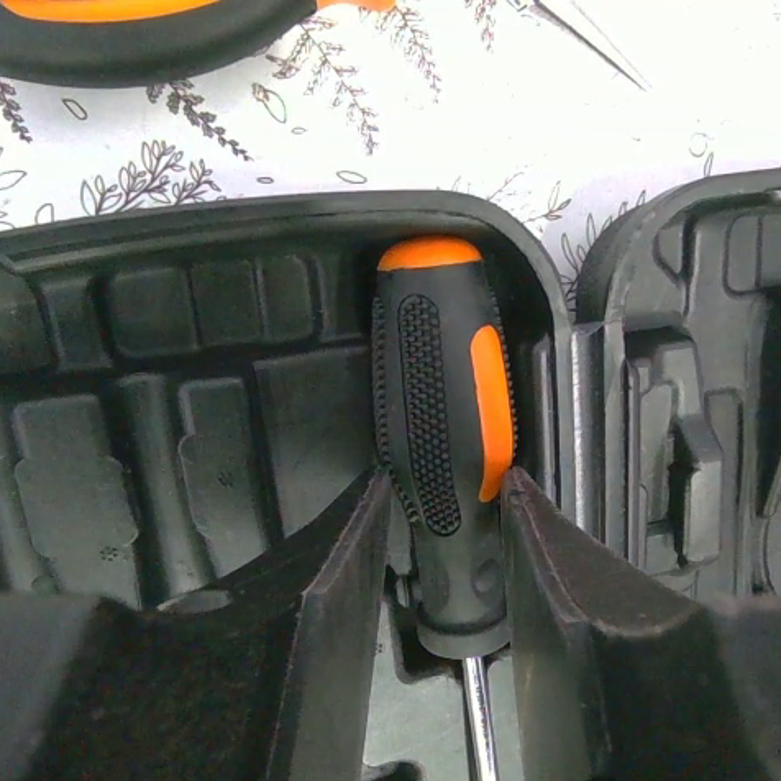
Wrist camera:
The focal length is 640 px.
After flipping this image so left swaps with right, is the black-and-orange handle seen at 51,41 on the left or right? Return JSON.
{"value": "right"}
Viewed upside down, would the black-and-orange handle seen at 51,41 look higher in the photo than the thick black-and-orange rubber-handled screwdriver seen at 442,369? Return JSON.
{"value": "no"}
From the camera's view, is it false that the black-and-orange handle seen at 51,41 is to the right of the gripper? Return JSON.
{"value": "yes"}
